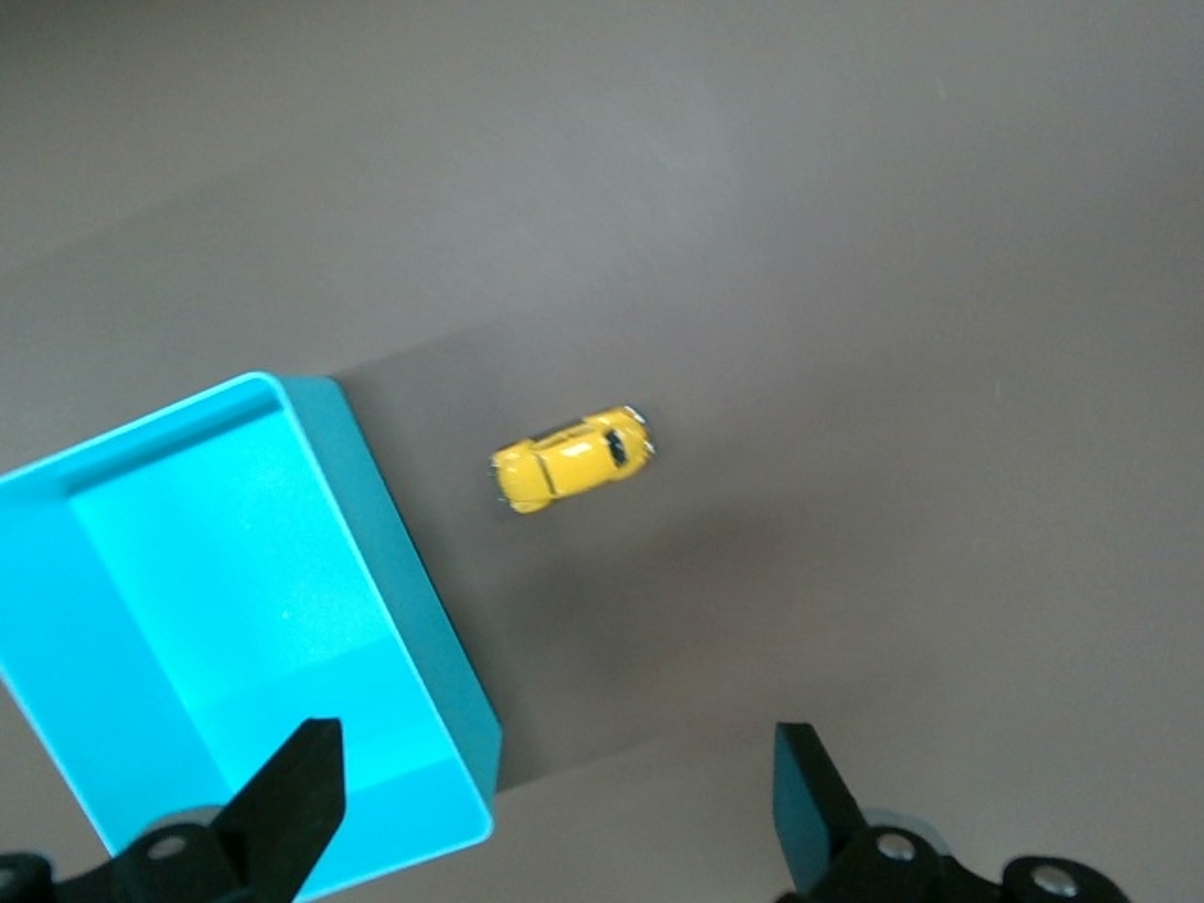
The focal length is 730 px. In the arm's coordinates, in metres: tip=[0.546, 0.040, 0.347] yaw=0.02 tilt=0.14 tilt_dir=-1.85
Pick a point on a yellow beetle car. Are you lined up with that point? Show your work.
Yellow beetle car: at (604, 446)
Where the gripper would land: (610, 457)
Error right in the picture ≈ -0.004 m
Error up in the picture ≈ 0.006 m
Picture right, in the arm's axes = (cos(yaw), sin(yaw)) = (cos(0.02), sin(0.02)) = (1.000, 0.020)
Picture up, in the arm's axes = (-sin(yaw), cos(yaw)) = (-0.020, 1.000)
Move = error right * picture right + error up * picture up = -0.004 * (1.000, 0.020) + 0.006 * (-0.020, 1.000) = (-0.004, 0.006) m
Target = tip + move = (0.546, 0.040) + (-0.004, 0.006) = (0.542, 0.046) m
Distance to move = sqrt((-0.004)^2 + 0.006^2) = 0.007 m
Lined up (within 0.02 m)? 0.007 < 0.02, so yes
